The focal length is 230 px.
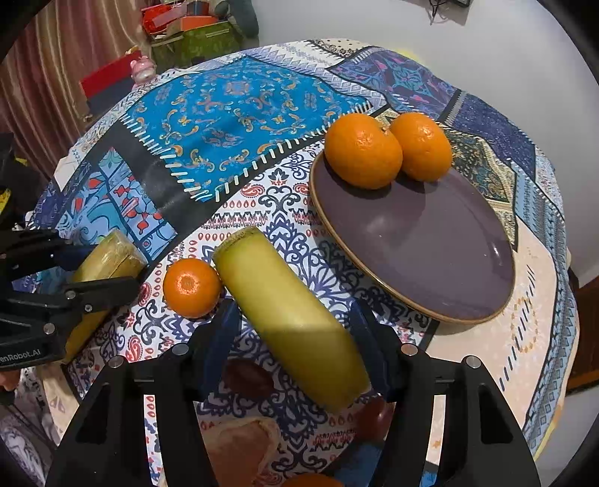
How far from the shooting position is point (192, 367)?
0.068 m

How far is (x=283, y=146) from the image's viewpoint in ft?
0.631

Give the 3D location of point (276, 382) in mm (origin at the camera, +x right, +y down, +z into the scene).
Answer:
(-9, 73, 110)

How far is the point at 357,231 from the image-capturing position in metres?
0.141

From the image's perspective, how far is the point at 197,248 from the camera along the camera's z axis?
14.5 centimetres

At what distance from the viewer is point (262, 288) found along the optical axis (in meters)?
0.110

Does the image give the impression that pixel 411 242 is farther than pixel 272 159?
No

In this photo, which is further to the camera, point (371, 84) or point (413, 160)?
point (371, 84)

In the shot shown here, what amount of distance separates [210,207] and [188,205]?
20 mm

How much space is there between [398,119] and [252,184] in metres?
0.142

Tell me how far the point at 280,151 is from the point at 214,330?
0.511 ft

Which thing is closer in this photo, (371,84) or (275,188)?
(275,188)

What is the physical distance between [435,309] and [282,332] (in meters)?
0.082

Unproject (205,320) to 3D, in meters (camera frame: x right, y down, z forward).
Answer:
(-0.051, 0.042, 0.126)

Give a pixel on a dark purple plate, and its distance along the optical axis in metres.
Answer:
[430, 239], 0.154 metres

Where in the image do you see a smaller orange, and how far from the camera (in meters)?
(192, 286), 0.113 meters

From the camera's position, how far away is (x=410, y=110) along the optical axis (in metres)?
0.285

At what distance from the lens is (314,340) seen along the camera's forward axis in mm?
98

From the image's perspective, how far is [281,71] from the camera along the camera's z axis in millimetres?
275
